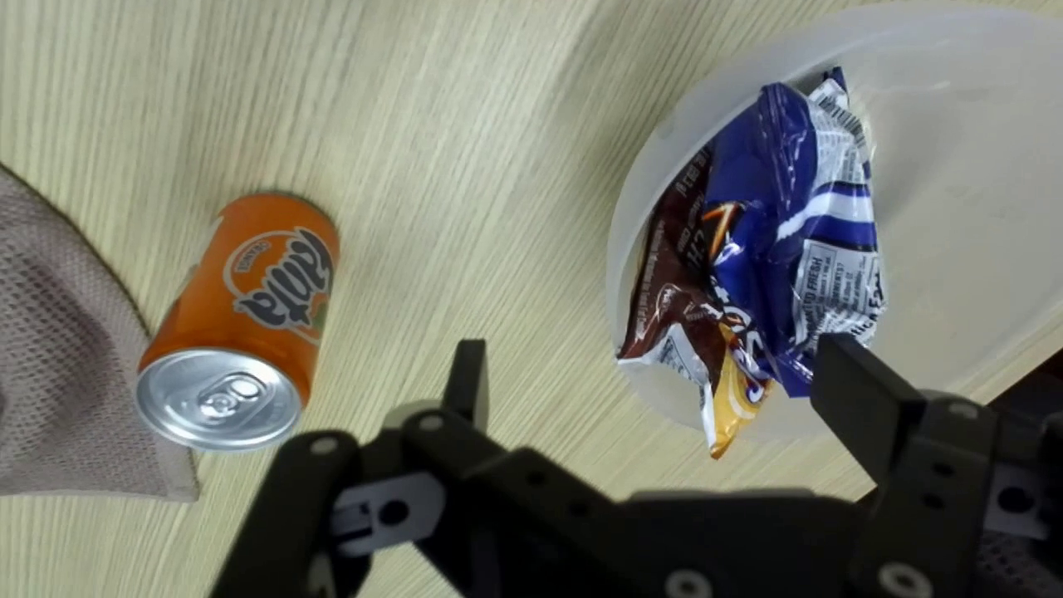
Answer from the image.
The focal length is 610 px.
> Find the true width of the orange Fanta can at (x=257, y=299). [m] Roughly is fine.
The orange Fanta can at (x=257, y=299): about 0.05 m.
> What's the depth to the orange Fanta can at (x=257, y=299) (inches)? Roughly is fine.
It's 9 in away.
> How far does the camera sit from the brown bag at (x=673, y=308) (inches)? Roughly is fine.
10 in or so.
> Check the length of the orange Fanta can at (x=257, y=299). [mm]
It measures roughly 114 mm.
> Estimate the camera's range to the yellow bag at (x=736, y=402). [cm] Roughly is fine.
The yellow bag at (x=736, y=402) sits about 26 cm away.
